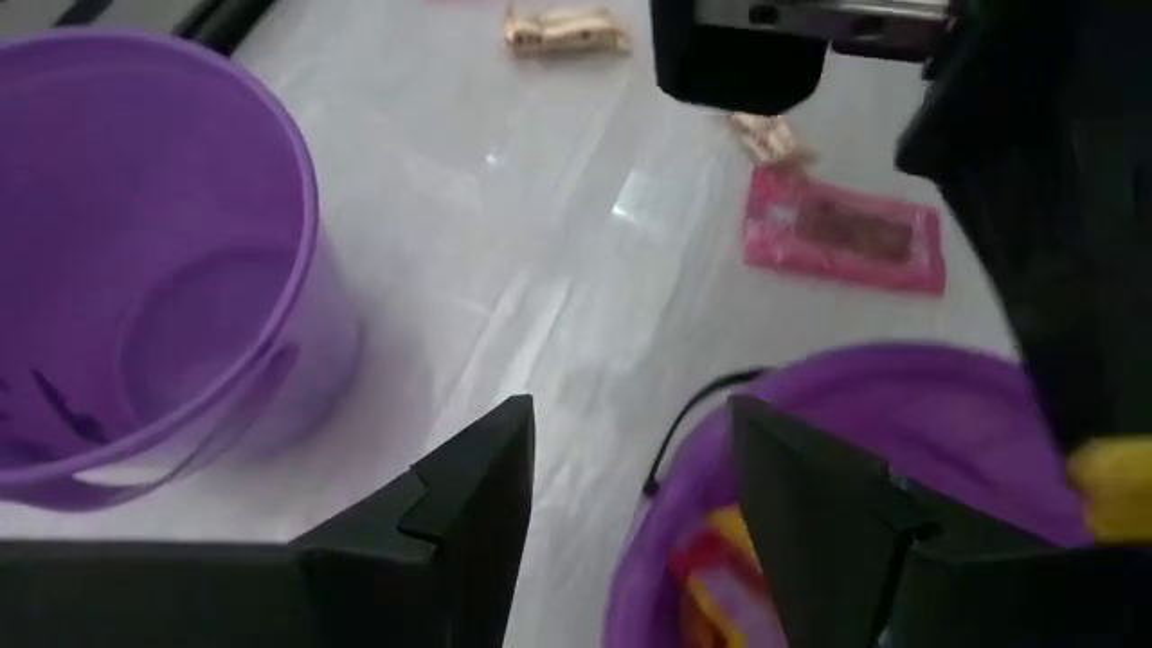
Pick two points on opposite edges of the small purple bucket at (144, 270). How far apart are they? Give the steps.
Actual size ≈ 13.7 cm
Edges: (180, 40), (180, 474)
Size in pixels = 474 - 40 = 434 px
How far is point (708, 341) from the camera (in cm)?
29.3
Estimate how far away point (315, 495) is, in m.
0.26
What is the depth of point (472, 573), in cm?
6.8
